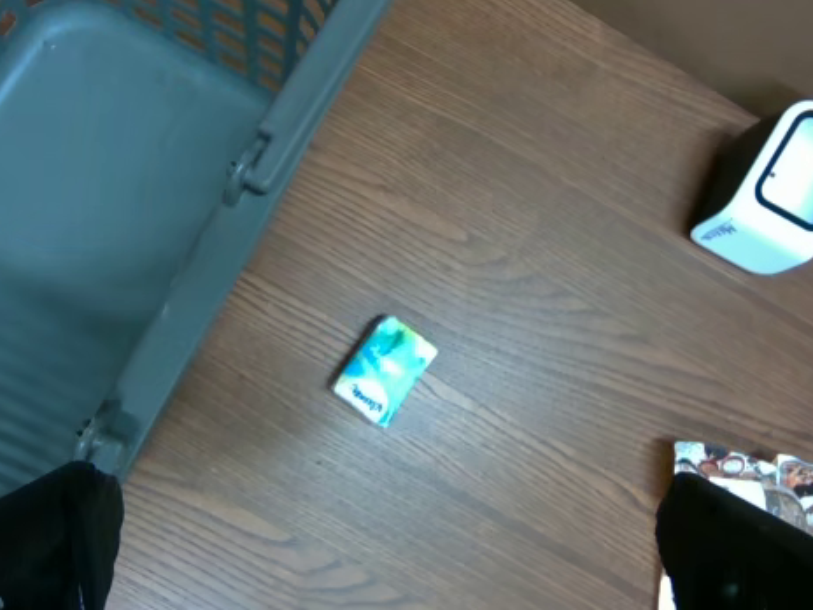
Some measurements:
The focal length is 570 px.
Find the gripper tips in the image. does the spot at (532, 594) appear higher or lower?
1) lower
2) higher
1
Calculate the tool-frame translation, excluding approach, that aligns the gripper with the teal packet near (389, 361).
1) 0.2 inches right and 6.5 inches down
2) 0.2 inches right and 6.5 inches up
1
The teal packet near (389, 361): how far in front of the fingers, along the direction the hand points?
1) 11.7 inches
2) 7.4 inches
1
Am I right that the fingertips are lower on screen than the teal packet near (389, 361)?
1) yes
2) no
1
